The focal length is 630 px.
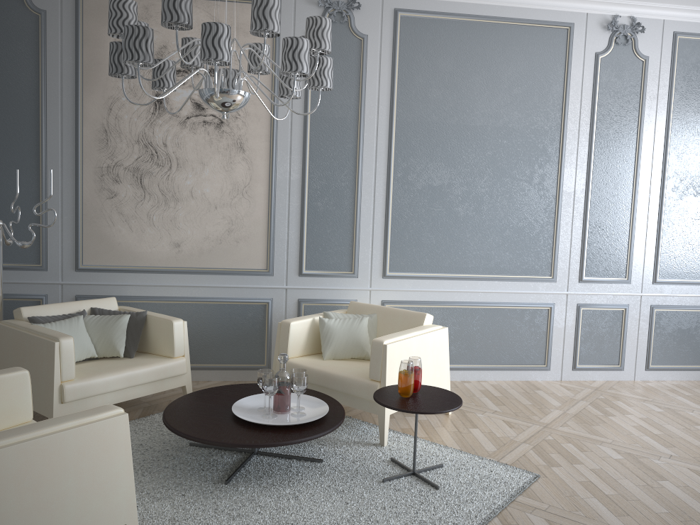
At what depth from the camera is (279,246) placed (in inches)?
170

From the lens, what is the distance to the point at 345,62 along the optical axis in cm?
424

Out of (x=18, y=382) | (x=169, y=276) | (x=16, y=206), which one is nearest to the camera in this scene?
(x=18, y=382)

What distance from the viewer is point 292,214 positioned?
14.1ft

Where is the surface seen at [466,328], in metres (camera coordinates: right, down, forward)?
(0.84, 0.47, 4.55)

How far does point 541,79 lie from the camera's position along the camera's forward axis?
4.42m

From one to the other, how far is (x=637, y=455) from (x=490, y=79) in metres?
2.58

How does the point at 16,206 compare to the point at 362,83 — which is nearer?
the point at 16,206

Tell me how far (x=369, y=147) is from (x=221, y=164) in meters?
1.01

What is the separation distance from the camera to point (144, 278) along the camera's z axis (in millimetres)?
4218

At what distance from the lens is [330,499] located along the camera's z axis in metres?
2.70

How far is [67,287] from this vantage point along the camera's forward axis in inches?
164

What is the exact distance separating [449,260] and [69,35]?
2.91 m

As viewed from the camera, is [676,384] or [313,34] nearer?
[313,34]

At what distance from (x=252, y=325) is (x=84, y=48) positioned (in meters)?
2.10

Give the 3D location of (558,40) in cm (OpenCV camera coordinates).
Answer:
(147, -156, 441)

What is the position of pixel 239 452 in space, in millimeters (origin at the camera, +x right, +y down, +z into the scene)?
(-551, 945, 3149)

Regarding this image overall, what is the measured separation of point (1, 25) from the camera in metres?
3.94

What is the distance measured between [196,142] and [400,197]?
56.1 inches

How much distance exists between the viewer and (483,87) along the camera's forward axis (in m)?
4.37

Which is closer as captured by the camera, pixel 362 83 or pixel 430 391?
pixel 430 391

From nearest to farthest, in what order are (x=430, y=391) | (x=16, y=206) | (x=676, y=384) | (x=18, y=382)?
1. (x=18, y=382)
2. (x=430, y=391)
3. (x=16, y=206)
4. (x=676, y=384)

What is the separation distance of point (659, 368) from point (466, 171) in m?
2.13
